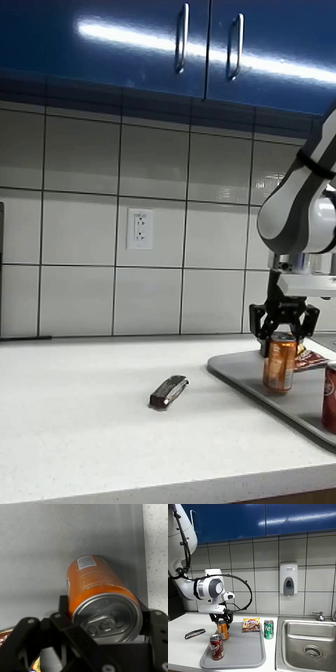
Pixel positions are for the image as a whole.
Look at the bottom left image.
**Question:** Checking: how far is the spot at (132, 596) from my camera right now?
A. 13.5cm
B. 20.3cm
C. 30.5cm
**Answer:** A. 13.5cm

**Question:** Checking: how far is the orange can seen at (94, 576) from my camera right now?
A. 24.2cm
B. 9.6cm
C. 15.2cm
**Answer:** C. 15.2cm

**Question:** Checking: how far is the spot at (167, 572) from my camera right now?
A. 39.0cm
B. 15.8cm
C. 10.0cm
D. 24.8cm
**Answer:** D. 24.8cm

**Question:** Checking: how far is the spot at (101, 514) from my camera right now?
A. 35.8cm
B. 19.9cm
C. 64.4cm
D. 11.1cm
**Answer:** B. 19.9cm

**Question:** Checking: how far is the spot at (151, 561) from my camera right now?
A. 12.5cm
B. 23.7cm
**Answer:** B. 23.7cm

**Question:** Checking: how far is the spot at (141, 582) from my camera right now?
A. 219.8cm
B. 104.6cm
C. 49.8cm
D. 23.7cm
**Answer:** D. 23.7cm

